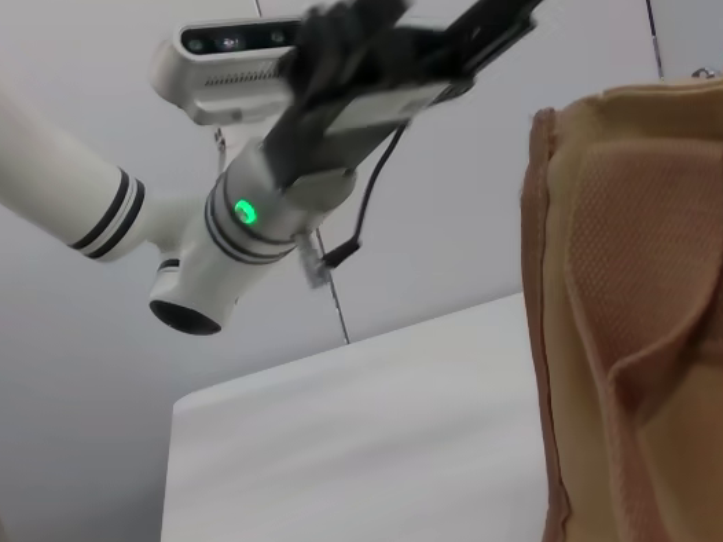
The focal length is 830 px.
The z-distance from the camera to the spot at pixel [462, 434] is 57.2 centimetres.
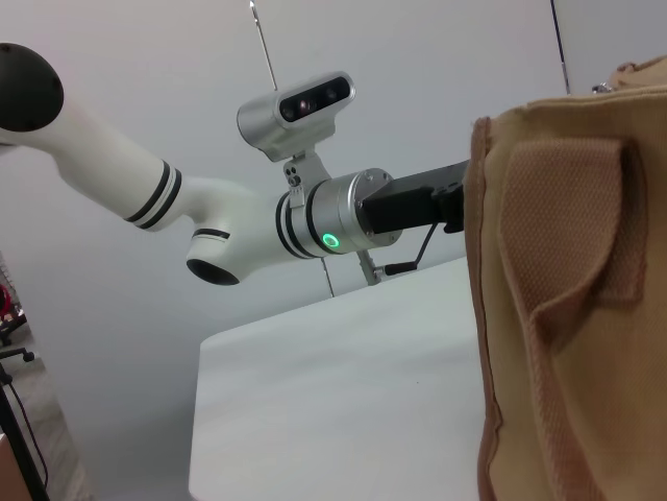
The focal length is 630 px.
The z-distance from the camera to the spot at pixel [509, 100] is 88.4 centimetres.
